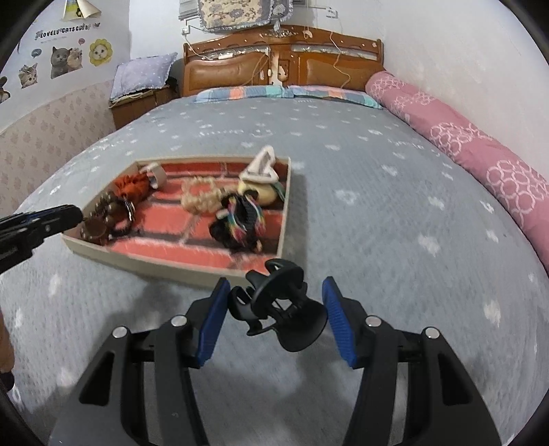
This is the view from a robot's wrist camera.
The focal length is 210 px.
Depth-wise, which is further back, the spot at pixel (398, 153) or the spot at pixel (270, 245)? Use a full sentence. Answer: From the camera's viewpoint, the farther of the spot at pixel (398, 153) and the spot at pixel (270, 245) is the spot at pixel (398, 153).
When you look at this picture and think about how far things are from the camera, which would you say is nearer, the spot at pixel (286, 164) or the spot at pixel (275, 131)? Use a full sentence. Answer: Comparing the spot at pixel (286, 164) with the spot at pixel (275, 131), the nearer to the camera is the spot at pixel (286, 164).
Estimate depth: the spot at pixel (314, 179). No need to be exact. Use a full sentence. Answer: From where the picture was taken, the spot at pixel (314, 179) is about 35 centimeters away.
